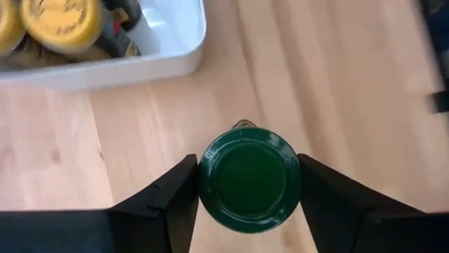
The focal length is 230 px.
[request] To pick up the green-lidded jar near (250, 168), how wide is it across? Report lengths in metres. Tell me briefly.
[reply] Close to 0.043 m.
[request] Given the green-lidded jar near (250, 168) and the white tray, return the one closer to the camera. Answer in a sentence.
[reply] The green-lidded jar is closer to the camera.
[request] Give me the direct distance from the green-lidded jar near (250, 168) to the white tray near (167, 34). Report lengths in metres. Tell me briefly.
[reply] Looks like 0.229 m.
